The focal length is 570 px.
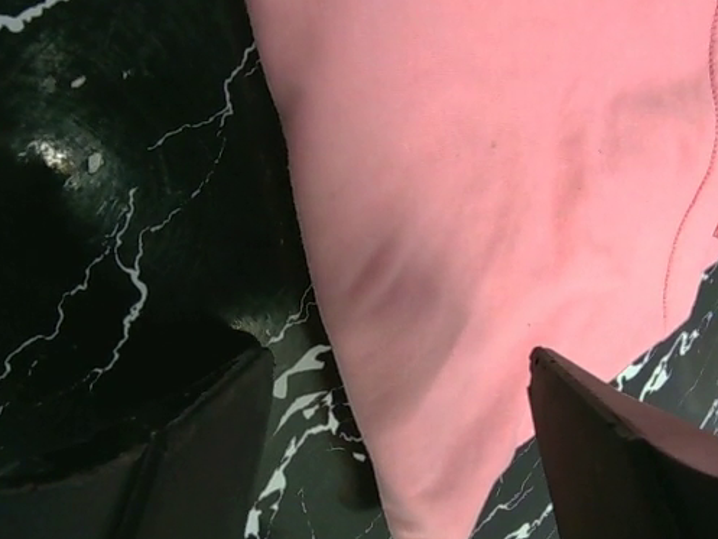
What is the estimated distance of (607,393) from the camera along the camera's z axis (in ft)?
0.341

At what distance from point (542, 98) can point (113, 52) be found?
0.123m

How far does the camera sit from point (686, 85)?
0.677ft

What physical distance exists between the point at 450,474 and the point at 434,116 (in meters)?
0.111

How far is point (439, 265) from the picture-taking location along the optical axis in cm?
16.2

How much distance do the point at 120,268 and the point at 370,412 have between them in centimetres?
7.7

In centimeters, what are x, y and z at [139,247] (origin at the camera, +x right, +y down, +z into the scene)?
(-4.8, -0.5, 12.9)

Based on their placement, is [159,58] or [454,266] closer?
[159,58]

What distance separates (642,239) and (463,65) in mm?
119

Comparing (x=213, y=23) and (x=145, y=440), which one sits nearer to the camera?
(x=145, y=440)

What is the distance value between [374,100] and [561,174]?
0.269ft

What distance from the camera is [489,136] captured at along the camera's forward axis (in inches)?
6.57

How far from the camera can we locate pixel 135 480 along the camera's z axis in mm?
75

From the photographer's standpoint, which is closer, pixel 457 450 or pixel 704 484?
pixel 704 484

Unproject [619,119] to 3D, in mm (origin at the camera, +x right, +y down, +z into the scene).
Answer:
(92, -53, 196)

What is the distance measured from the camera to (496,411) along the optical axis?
19.1 cm

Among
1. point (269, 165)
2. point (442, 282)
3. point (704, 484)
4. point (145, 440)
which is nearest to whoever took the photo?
point (704, 484)

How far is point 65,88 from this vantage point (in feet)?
0.371

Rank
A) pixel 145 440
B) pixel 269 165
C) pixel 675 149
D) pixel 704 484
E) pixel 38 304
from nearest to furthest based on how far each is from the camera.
pixel 704 484
pixel 145 440
pixel 38 304
pixel 269 165
pixel 675 149

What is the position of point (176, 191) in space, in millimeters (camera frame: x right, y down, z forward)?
(-40, -17, 130)

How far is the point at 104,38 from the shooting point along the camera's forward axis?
11.4 centimetres

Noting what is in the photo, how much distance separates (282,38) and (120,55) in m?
0.032

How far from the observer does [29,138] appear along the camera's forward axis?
0.367 ft
